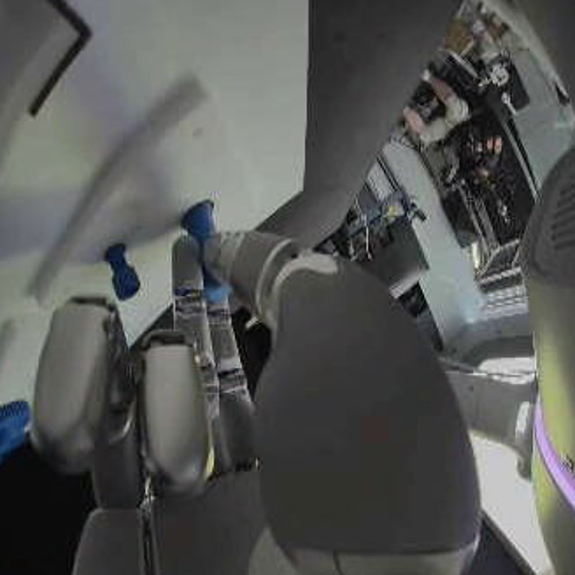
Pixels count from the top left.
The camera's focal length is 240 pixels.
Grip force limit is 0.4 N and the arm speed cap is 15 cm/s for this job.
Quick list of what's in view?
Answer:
Grey robot hand fingers, a few blue plastic pieces, a pale work surface, and a cluttered area with equipment in the background.
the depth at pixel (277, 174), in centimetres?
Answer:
17.5
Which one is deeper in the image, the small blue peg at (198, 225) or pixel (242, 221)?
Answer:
pixel (242, 221)
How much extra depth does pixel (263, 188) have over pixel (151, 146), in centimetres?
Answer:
10.1
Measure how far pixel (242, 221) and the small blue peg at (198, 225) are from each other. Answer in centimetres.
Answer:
7.6
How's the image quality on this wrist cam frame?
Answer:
Soft and grainy, with wide-angle distortion
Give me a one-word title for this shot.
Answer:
Grasping
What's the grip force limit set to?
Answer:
The grip force limit is 0.4 N.
